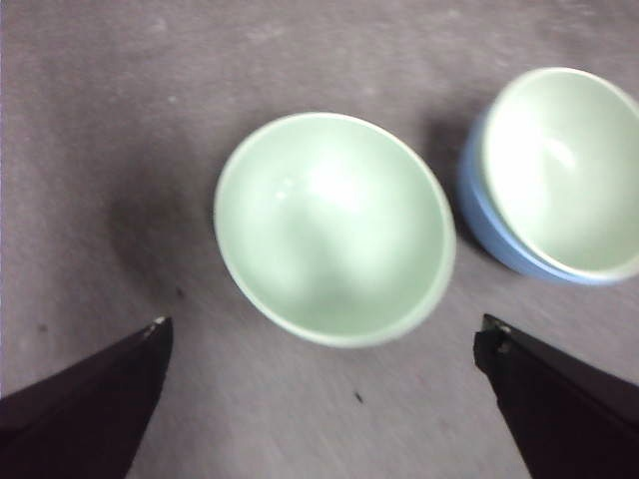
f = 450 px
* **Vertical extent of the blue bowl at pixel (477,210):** 5.6 centimeters
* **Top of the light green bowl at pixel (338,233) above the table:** 5.6 centimeters
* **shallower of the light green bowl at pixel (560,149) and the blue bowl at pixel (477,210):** the blue bowl
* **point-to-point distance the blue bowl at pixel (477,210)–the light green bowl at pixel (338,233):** 9.2 centimeters
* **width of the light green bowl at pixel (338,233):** 14.1 centimeters
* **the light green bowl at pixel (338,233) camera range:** 31.0 centimeters
